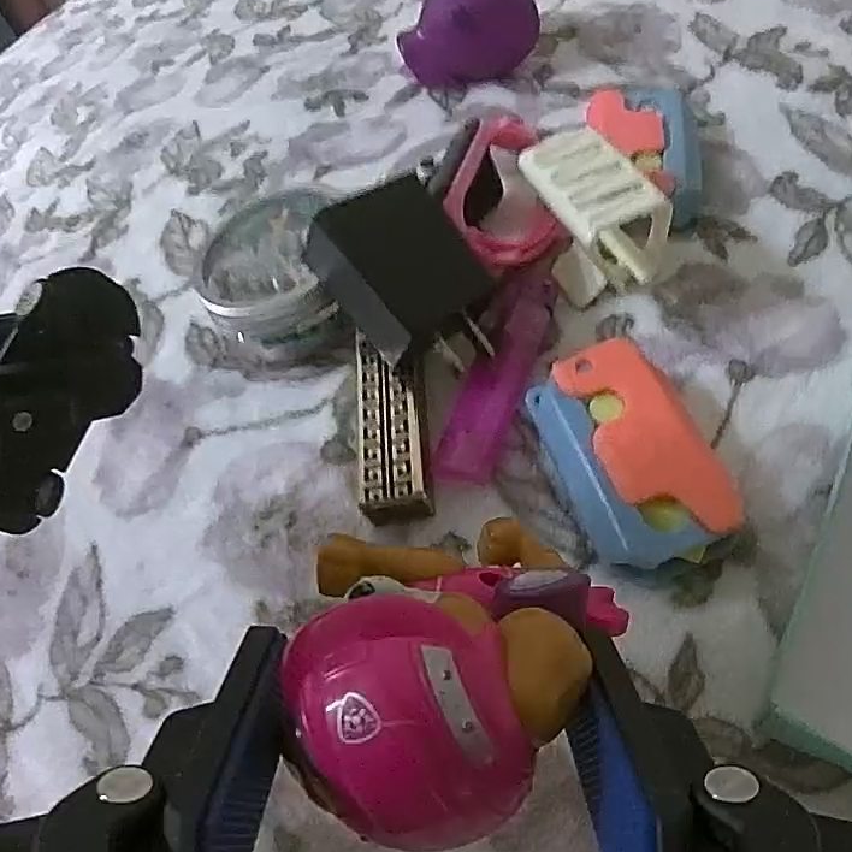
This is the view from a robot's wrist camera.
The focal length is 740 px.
<question>What does the blue-and-orange toy near (634, 467) measure across? Use mm.</question>
<answer>41</answer>
<question>Estimate the camera's range to the purple toy near (474, 33). Use mm.</question>
<answer>306</answer>
